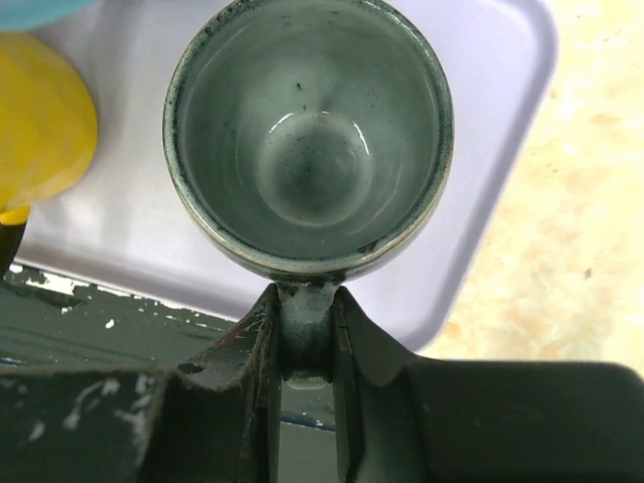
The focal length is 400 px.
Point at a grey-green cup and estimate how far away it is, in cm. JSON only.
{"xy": [309, 130], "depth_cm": 13.4}
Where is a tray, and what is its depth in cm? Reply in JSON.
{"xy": [119, 231], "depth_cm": 22.2}
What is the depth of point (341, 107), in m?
0.131
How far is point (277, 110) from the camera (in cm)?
13.1
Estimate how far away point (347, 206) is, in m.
0.136
